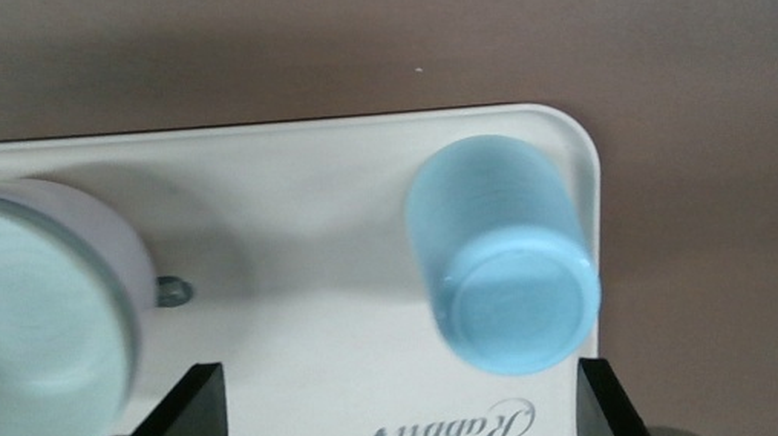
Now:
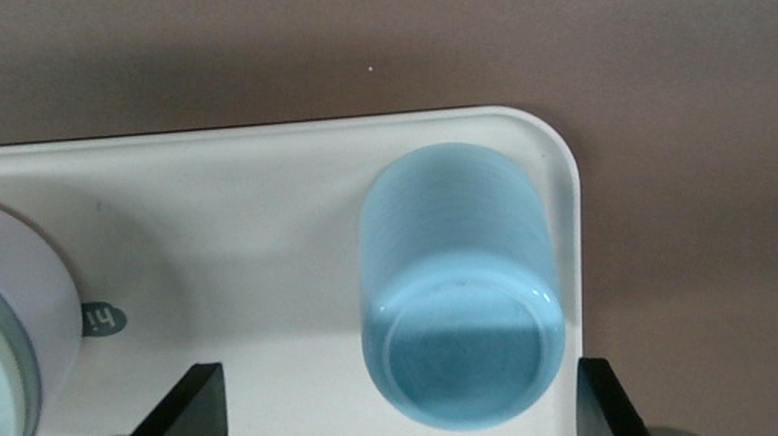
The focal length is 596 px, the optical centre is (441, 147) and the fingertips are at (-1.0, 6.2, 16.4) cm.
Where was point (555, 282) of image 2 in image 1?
[589, 251]
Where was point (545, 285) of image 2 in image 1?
[585, 252]
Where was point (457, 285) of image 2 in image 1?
[512, 254]
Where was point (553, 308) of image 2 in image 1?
[592, 271]
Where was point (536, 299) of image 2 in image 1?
[579, 263]
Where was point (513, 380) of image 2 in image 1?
[559, 330]
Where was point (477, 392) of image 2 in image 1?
[529, 341]
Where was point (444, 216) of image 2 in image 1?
[493, 198]
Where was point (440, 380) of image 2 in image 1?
[500, 332]
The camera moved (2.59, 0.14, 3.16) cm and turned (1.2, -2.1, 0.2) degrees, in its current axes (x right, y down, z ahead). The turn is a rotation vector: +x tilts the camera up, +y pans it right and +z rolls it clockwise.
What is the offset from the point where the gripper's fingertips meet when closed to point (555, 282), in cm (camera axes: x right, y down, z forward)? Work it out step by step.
In image 1: (589, 251)
Lens distortion: small
With the camera's turn undone = (589, 251) rotated by (-1.2, 2.1, -0.2) degrees = (613, 264)
Shift in x = 613 − 555 = 58 px
Pixels from centre = 613 − 441 = 172 px
Depth = (focal length × move right − pixels from centre × move ahead) / shift = (596 × 2.59 − 172 × 3.16) / 58 = (1543.64 − 543.52) / 58 = 1000.12 / 58 = 17.2 cm
Right of the camera = (x − centre x) × depth / focal length = (555 − 441) × 17.2 / 596 = 3.3 cm
Down from the camera = (y − centre y) × depth / focal length = (282 − 147) × 17.2 / 596 = 3.9 cm
Offset = (right, down, depth) − fingertips = (3.3, 3.9, 17.2) − (-1.0, 6.2, 16.4) = (4.3, -2.3, 0.8) cm
Is that point where the fingertips would close? no
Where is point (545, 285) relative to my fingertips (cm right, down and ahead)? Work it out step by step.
In image 1: (585, 252)
Lens distortion: small
With the camera's turn undone = (585, 252) rotated by (-1.2, 2.1, -0.2) degrees = (609, 265)
Shift in x = 609 − 545 = 64 px
Pixels from centre = 609 − 441 = 168 px
Depth = (focal length × move right − pixels from centre × move ahead) / shift = (596 × 2.59 − 168 × 3.16) / 64 = (1543.64 − 530.88) / 64 = 1012.76 / 64 = 15.8 cm
Right of the camera = (x − centre x) × depth / focal length = (545 − 441) × 15.8 / 596 = 2.8 cm
Down from the camera = (y − centre y) × depth / focal length = (285 − 147) × 15.8 / 596 = 3.7 cm
Offset = (right, down, depth) − fingertips = (2.8, 3.7, 15.8) − (-1.0, 6.2, 16.4) = (3.8, -2.5, -0.6) cm
Is that point where the fingertips would close? no
